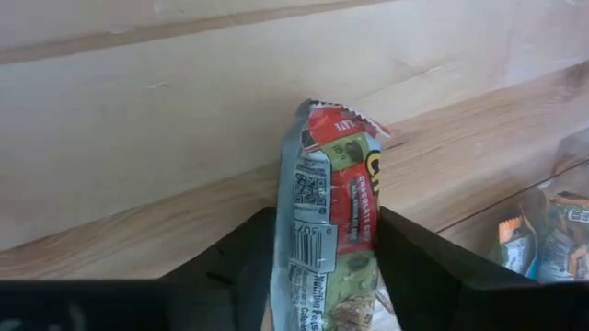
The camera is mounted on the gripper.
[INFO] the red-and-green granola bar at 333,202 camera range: 8.4 cm
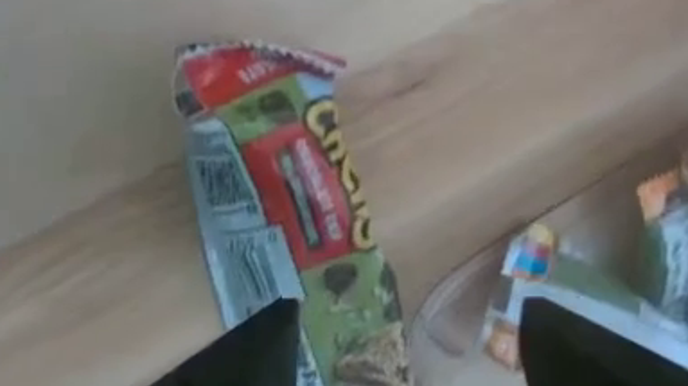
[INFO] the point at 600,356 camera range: 7.8 cm
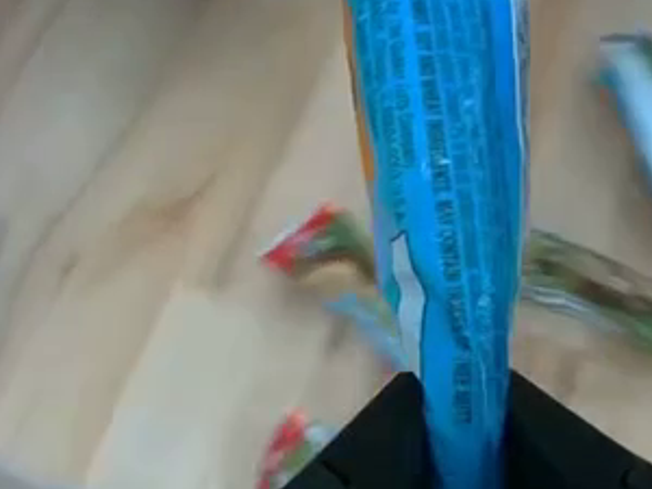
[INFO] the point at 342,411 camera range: 28.6 cm
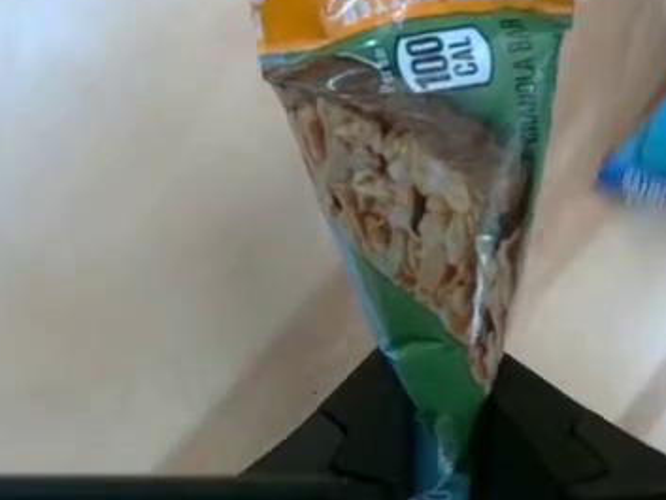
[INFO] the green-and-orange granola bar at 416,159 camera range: 7.0 cm
